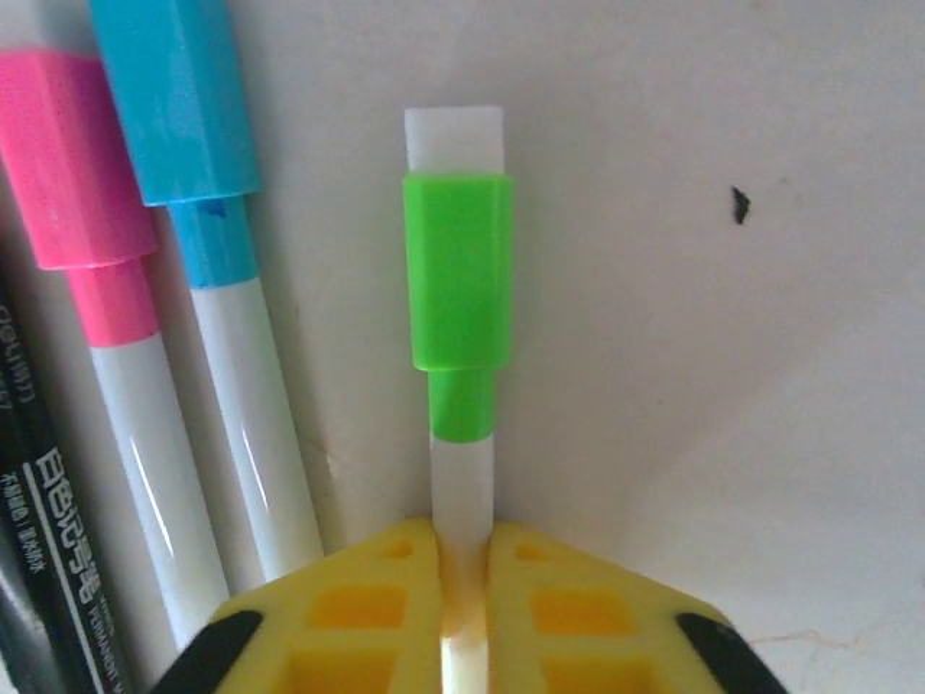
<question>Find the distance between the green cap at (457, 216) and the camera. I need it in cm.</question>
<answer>That's 6.7 centimeters.</answer>
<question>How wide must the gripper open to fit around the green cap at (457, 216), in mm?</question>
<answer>12 millimeters</answer>
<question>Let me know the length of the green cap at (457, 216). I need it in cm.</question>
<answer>About 3.5 centimeters.</answer>
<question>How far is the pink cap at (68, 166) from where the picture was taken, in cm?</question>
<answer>I'd say 6.5 centimeters.</answer>
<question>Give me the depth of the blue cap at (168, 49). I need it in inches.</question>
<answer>Looks like 2.5 inches.</answer>
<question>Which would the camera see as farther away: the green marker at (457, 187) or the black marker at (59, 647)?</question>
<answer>The farther one is the black marker.</answer>
